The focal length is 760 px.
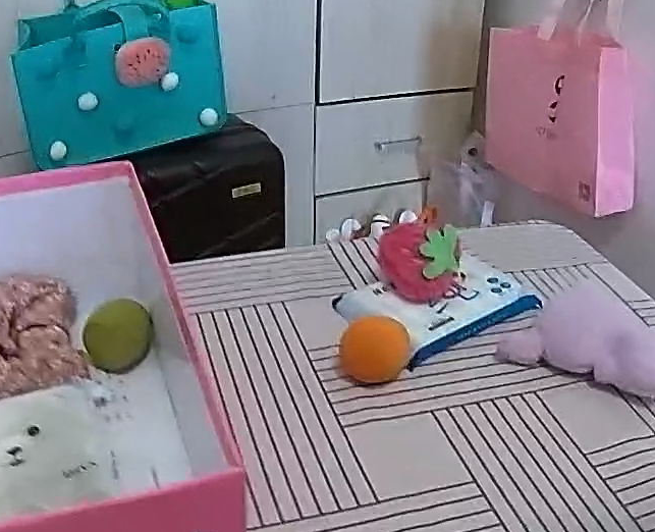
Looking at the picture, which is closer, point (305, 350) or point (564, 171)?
point (305, 350)

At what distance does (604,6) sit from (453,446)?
895 millimetres

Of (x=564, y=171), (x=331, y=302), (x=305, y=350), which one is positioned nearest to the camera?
(x=305, y=350)

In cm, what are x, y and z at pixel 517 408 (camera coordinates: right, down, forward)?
(11.4, 8.4, 44.1)

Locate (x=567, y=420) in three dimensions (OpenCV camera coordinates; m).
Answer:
(0.144, 0.090, 0.432)

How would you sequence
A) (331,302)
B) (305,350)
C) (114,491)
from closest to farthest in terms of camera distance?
1. (114,491)
2. (305,350)
3. (331,302)

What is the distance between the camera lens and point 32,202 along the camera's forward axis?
1.484ft

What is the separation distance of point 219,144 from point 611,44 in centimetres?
60.0

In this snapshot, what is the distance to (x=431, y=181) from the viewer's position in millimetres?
1530

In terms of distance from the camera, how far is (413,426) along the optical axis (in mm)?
425

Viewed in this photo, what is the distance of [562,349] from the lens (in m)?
0.464

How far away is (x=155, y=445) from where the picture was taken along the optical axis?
1.299 feet

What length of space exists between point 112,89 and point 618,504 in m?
0.876

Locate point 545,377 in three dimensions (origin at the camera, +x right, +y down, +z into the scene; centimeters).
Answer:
(14.0, 7.0, 47.0)

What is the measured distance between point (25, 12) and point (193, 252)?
1.532 feet

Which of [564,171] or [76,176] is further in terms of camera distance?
[564,171]

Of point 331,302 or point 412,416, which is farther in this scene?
point 331,302

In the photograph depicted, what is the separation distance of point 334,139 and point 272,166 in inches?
11.82

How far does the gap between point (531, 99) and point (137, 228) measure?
89.5 centimetres

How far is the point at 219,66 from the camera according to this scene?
1080mm

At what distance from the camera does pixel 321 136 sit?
1.401 metres

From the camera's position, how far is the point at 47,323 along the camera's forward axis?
1.465 feet

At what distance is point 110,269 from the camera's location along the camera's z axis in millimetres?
490
